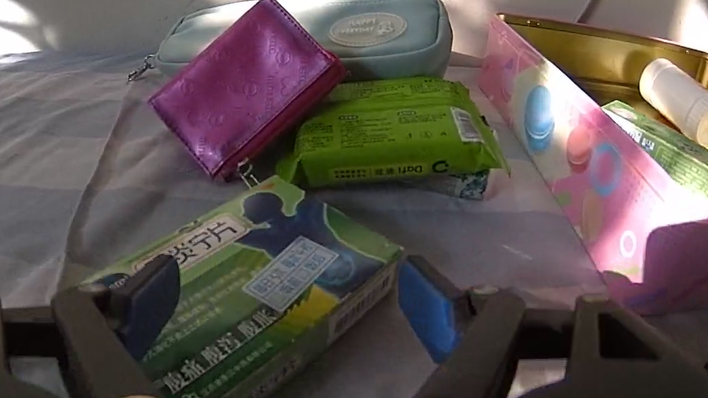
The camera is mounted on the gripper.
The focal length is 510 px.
To get the magenta purse at [263, 74] to the position of the green packet at [387, 129], move it in camera terms 7 cm right, 3 cm down and 1 cm back.
The horizontal direction the pale blue pouch at [387, 34] must move in the image to reach the magenta purse at [263, 74] is left.
Vertical direction of the green packet at [387, 129] from the pale blue pouch at [387, 34] in the frame: down
